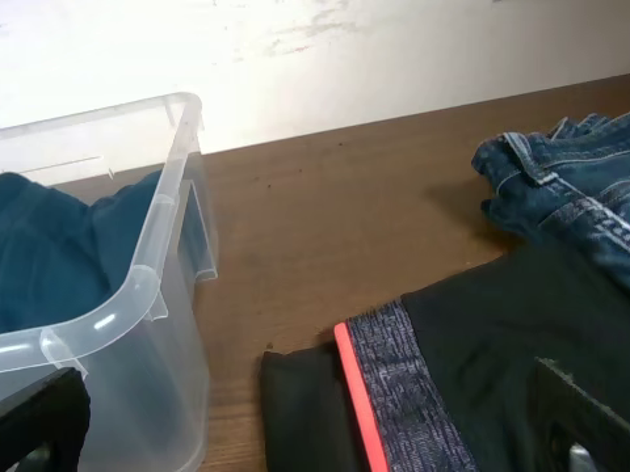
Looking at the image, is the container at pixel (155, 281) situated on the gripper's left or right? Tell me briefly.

I'd say left.

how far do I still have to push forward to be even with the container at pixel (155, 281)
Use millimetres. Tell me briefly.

71 mm or so.

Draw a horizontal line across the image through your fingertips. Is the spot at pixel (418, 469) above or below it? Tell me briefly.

In the image, the spot at pixel (418, 469) is below the fingertips.

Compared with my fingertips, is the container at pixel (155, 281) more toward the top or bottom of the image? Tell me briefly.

The container at pixel (155, 281) is nearer the top of the image than the fingertips.

